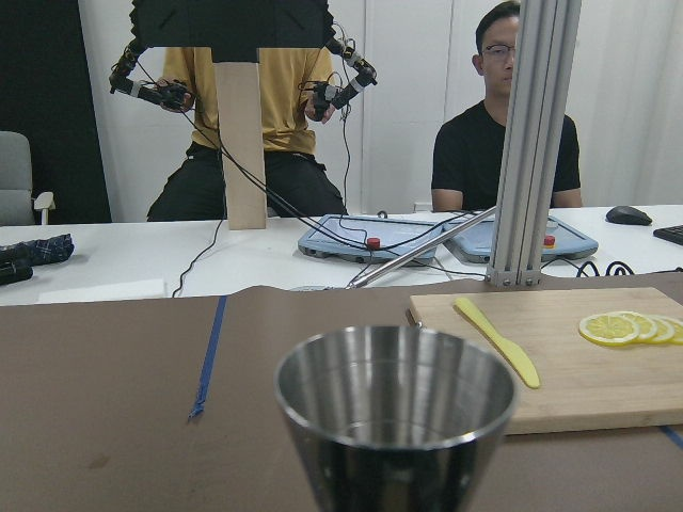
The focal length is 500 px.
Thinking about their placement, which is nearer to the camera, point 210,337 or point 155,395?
point 155,395

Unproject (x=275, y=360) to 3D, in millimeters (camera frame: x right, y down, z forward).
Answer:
(-70, 107, 522)

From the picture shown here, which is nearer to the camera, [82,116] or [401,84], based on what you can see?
[82,116]

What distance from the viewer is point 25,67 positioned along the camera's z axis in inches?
80.36

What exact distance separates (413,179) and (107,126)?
1.517 m

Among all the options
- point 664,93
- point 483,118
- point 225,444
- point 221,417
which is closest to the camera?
point 225,444

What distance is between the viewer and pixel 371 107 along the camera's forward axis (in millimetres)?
2466

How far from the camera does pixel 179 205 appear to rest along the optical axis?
1.436 m

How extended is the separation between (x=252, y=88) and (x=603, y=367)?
0.950m

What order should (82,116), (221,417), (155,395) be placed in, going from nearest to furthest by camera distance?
(221,417) → (155,395) → (82,116)

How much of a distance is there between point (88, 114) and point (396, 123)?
1.427 metres

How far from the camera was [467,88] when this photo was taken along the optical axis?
8.202 ft

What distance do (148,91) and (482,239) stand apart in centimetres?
98.8

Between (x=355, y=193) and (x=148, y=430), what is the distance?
2258 millimetres

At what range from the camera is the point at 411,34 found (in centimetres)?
236.8

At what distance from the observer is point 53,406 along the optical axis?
44.9cm

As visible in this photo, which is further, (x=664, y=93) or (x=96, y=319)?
(x=664, y=93)

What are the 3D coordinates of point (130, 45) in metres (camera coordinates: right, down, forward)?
(-0.495, -0.500, 1.159)

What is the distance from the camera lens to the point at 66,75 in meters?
2.087

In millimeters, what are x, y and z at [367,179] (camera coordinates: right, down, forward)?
(134, -414, 2600)

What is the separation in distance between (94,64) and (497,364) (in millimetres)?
2445

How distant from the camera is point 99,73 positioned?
2206 mm

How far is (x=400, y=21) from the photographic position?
234.1 cm
